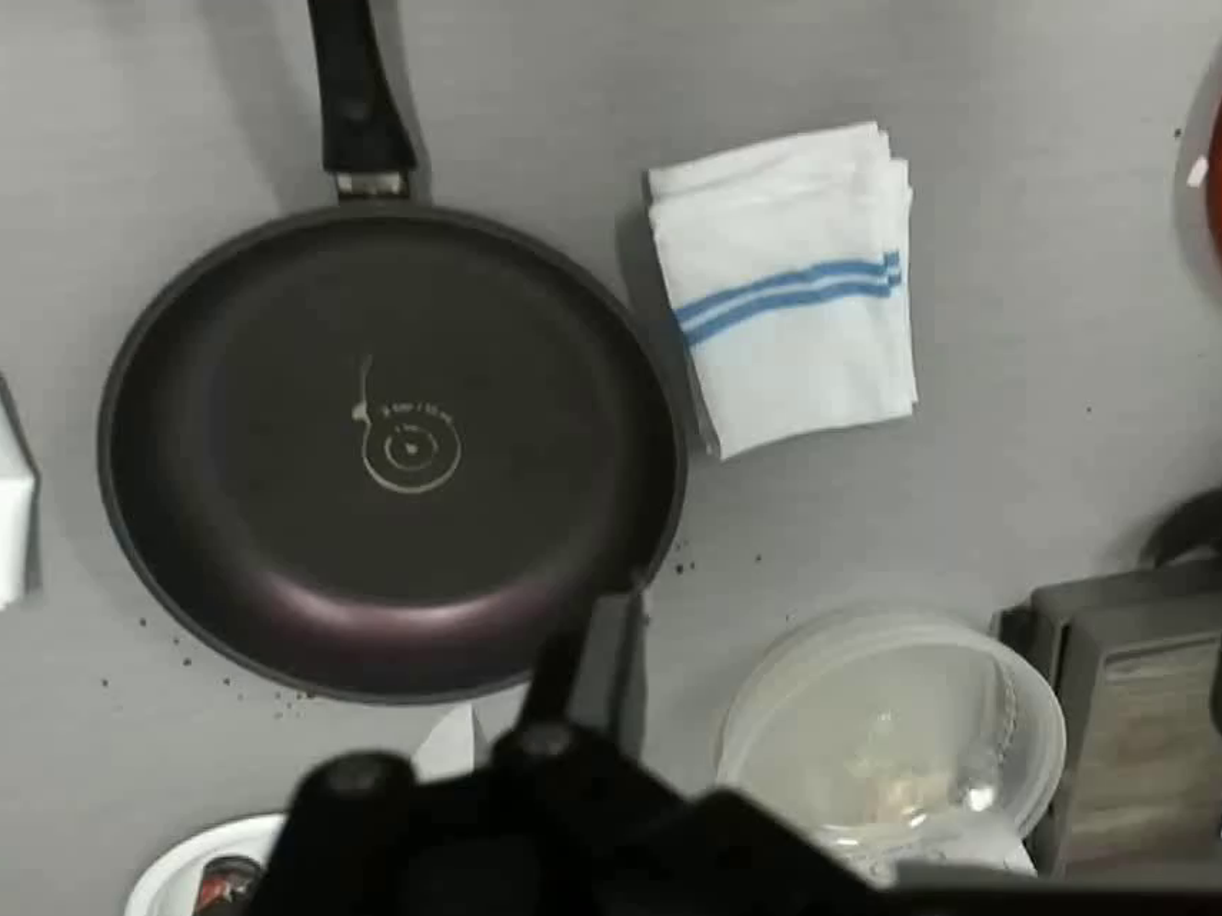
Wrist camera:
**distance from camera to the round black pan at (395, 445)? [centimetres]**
60.3 cm

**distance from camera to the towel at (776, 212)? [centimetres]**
58.3 cm

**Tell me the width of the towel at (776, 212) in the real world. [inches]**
5.4 in

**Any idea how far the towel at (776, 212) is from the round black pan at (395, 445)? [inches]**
10.0 in

